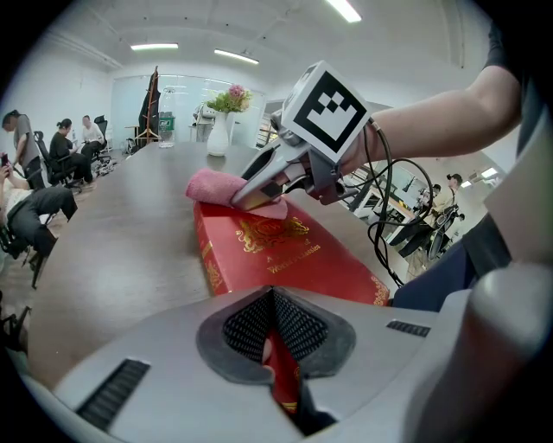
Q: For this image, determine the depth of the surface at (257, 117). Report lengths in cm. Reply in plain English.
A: The surface at (257, 117) is at a depth of 386.4 cm.
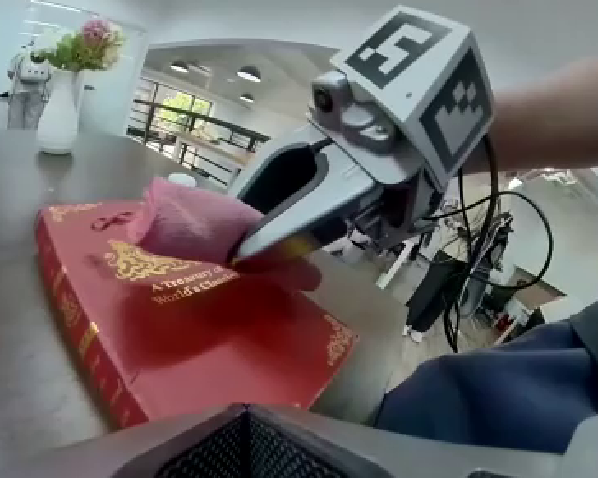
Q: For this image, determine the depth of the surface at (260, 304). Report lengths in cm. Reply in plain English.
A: The surface at (260, 304) is at a depth of 18.8 cm.
